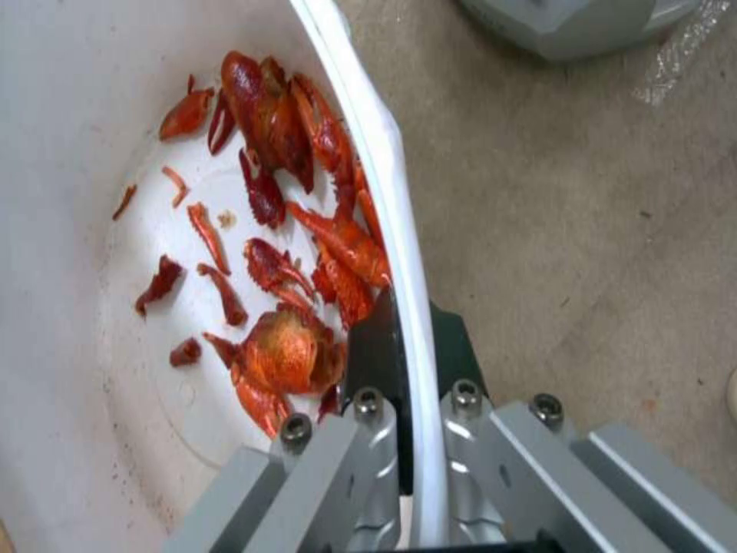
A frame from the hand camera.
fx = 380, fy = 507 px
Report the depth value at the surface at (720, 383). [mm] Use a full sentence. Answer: Looking through the camera, the surface at (720, 383) is about 618 millimeters away.
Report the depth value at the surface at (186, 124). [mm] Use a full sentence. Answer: Looking through the camera, the surface at (186, 124) is about 186 millimeters away.
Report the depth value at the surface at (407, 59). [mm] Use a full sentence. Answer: Looking through the camera, the surface at (407, 59) is about 793 millimeters away.
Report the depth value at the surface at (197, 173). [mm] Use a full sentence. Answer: Looking through the camera, the surface at (197, 173) is about 194 millimeters away.
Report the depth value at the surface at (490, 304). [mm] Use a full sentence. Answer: Looking through the camera, the surface at (490, 304) is about 737 millimeters away.
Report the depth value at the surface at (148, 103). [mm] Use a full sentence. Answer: Looking through the camera, the surface at (148, 103) is about 183 millimeters away.
